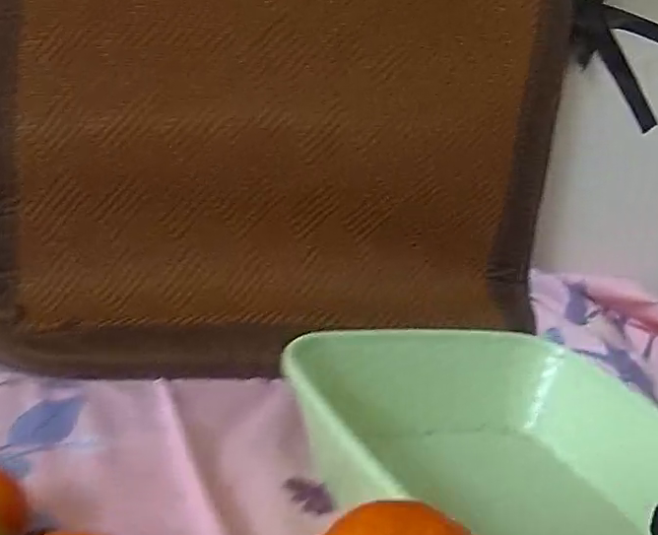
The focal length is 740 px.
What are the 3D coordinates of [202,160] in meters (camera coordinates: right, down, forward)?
(-0.076, -0.066, 0.438)

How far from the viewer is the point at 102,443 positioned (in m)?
0.308

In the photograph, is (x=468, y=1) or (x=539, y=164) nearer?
(x=468, y=1)

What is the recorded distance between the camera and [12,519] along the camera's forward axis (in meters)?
0.224

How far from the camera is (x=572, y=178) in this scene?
0.557m

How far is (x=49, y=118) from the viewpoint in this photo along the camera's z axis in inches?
15.90

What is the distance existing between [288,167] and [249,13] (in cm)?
10.0

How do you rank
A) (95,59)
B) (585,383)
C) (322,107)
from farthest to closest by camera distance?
(322,107), (95,59), (585,383)

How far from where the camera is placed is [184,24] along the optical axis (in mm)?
408

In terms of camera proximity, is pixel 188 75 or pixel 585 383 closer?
pixel 585 383

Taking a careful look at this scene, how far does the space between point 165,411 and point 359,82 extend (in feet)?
0.767

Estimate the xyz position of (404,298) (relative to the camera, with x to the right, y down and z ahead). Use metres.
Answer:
(0.052, 0.021, 0.504)

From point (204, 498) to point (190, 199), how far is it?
0.222m

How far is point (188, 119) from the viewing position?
0.427m

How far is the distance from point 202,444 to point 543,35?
349 millimetres

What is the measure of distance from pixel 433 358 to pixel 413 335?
1.7 centimetres

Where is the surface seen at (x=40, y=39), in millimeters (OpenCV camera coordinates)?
(-165, -137, 387)

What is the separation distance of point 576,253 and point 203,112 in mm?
329

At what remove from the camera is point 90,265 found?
438 millimetres

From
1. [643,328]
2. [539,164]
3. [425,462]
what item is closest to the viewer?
[425,462]

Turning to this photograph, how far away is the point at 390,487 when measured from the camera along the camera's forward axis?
0.229 metres

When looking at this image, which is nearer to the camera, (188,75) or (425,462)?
(425,462)

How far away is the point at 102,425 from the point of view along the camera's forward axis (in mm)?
322
